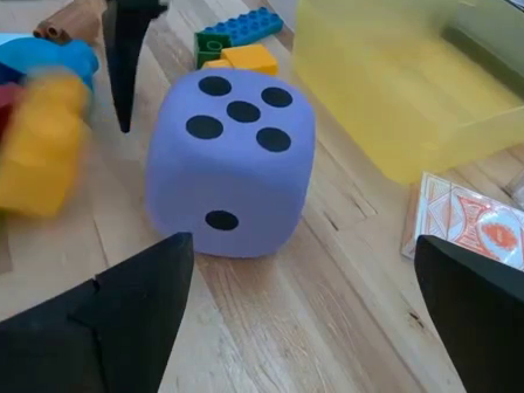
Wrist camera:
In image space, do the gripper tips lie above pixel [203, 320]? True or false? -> True
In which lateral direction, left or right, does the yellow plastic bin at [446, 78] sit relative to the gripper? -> Right
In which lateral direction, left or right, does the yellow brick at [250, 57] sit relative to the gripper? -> Left
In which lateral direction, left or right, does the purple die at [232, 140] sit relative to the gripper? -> Left
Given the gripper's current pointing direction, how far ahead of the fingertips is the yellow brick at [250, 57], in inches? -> ~8.9 in
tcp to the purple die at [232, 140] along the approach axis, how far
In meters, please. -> ~0.074 m
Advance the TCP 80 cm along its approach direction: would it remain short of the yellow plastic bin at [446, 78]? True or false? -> False
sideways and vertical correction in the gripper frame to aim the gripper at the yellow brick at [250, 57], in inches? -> Left by 1.1 in / up by 1.7 in
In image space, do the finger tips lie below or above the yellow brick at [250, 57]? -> Below
